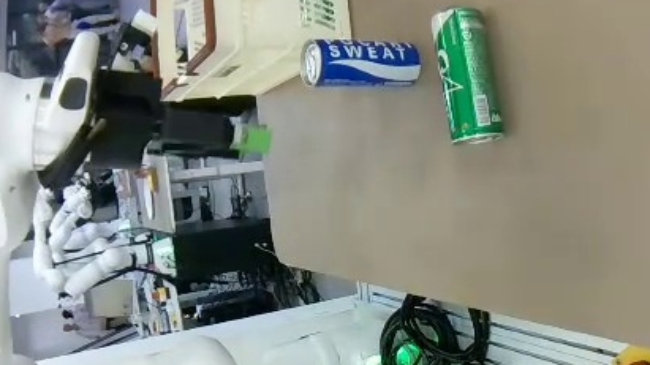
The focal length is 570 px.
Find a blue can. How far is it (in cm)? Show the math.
Location: (361, 59)
Endpoints: (361, 41), (361, 86)
Apparent size = 86 - 41 = 45 px
Actual size ~ 5.0 cm
Distance = focal length * actual size / apparent size = 570 * 5.0 / 45 = 63.3 cm
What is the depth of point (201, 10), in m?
0.95
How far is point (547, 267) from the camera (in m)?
0.54
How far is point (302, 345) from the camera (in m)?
0.97
